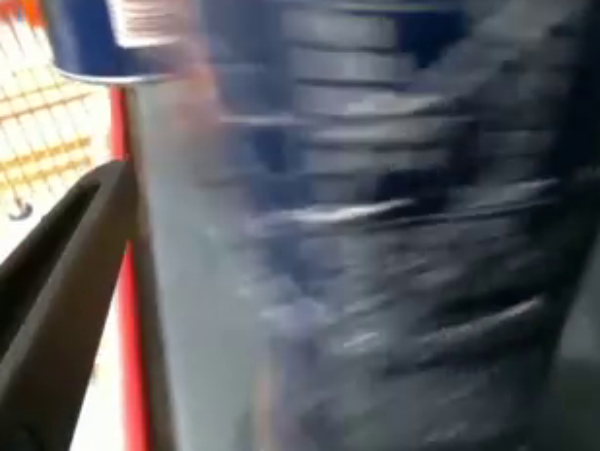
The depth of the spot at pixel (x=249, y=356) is 21.2 centimetres.
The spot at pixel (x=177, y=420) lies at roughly 20.0 centimetres from the camera.
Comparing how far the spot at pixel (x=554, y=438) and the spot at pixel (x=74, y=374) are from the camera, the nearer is the spot at pixel (x=74, y=374).
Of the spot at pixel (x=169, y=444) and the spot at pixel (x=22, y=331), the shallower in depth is the spot at pixel (x=22, y=331).
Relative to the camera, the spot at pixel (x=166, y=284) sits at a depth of 23.5 centimetres.
